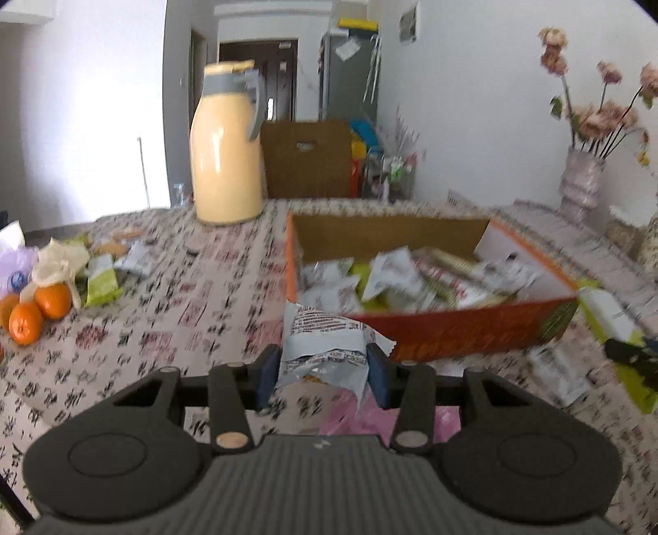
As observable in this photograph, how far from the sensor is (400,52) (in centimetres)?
196.3

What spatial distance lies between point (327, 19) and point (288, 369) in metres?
5.046

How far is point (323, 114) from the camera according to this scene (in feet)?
9.096

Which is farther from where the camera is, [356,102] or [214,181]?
[356,102]

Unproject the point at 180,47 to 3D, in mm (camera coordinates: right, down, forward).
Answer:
(-1409, -2247, 2159)

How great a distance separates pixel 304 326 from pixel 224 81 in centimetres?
51.0

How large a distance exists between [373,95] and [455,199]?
1.799 metres

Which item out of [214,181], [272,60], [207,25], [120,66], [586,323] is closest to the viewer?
[586,323]

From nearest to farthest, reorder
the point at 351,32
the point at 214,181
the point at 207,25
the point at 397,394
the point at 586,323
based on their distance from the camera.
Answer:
the point at 397,394 < the point at 586,323 < the point at 214,181 < the point at 351,32 < the point at 207,25

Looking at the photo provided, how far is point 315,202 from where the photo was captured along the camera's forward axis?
682 millimetres

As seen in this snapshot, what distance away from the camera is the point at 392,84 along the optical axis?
2.266 m

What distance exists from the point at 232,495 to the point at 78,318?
383 mm

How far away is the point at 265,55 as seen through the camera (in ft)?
12.045

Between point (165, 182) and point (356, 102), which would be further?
point (356, 102)

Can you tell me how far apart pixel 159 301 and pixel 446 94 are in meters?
1.802

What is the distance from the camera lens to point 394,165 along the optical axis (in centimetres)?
192.2

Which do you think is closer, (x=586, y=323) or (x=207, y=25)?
(x=586, y=323)

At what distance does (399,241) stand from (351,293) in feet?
0.581

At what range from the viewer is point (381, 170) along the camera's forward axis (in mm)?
2040

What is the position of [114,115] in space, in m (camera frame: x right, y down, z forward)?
(-1.854, -1.417, 1.980)

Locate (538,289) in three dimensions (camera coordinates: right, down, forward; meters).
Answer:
(0.279, 0.019, 0.328)

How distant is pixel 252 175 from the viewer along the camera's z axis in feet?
1.796

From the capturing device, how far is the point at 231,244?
0.480 meters
